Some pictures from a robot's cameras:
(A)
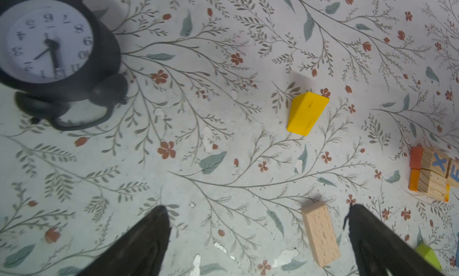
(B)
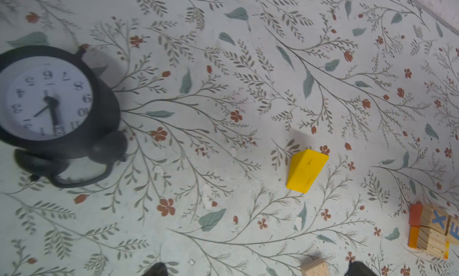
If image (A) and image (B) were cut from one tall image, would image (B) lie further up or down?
up
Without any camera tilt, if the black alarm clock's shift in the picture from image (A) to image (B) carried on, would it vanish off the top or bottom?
bottom
